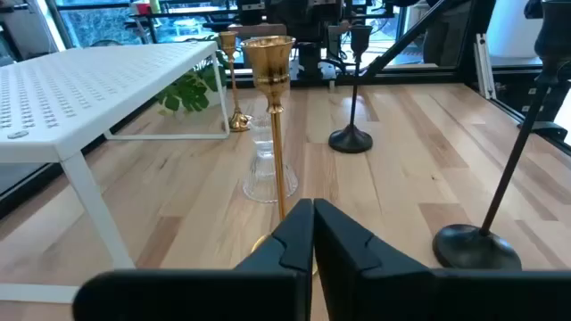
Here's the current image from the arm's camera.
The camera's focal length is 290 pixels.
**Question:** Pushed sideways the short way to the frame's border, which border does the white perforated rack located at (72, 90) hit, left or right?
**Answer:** Left.

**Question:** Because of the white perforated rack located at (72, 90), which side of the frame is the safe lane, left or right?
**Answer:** Right.

